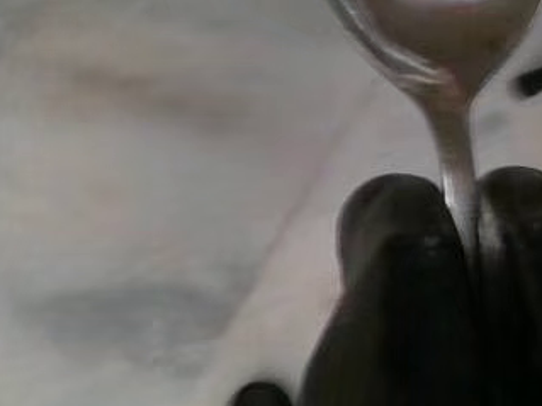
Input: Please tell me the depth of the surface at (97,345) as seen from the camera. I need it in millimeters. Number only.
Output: 666
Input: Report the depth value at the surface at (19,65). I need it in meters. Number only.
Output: 0.693
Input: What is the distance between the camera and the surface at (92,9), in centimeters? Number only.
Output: 68.9
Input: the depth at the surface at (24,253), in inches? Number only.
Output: 26.7
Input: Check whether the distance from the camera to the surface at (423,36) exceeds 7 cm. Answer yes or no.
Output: yes
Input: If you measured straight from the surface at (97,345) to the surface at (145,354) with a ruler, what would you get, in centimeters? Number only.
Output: 4.5
